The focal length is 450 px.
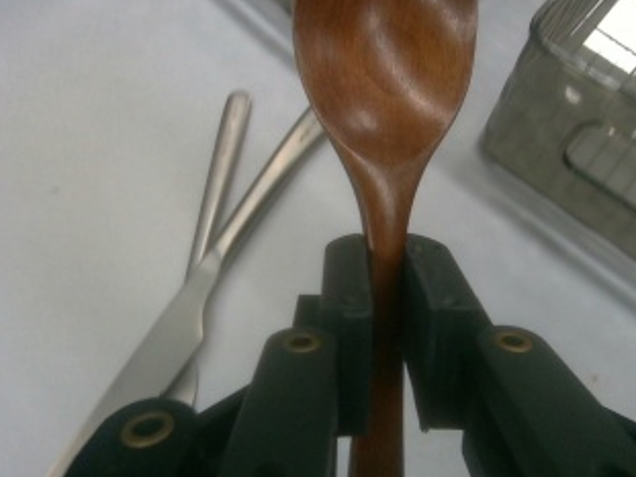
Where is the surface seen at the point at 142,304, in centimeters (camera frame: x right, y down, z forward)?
(-7.9, 2.9, 20.4)

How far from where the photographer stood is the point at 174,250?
0.694ft

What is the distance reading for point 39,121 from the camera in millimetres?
238

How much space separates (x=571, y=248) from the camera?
199mm

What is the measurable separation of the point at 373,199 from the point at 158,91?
0.641 ft

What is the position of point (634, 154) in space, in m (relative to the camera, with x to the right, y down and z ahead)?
(0.112, -0.030, 0.150)

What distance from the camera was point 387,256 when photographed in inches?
3.37

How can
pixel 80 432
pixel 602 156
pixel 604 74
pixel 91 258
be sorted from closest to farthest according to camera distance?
pixel 604 74, pixel 602 156, pixel 80 432, pixel 91 258

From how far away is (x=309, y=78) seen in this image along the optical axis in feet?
0.270

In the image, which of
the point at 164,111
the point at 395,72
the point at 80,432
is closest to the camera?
the point at 395,72

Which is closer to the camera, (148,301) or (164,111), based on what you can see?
(148,301)

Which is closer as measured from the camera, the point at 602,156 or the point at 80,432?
the point at 602,156

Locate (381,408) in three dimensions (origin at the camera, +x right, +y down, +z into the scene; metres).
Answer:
(0.012, 0.033, 0.085)

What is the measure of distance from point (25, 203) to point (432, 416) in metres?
0.226

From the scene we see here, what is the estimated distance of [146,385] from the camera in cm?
19.1

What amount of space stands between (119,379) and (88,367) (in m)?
0.015

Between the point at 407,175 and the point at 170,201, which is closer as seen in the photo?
the point at 407,175

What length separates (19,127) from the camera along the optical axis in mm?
237

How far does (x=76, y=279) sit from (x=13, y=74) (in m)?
0.126

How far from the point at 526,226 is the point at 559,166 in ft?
0.108

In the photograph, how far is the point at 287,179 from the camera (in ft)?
0.714

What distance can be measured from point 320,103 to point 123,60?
0.683ft

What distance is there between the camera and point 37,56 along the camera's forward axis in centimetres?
25.1
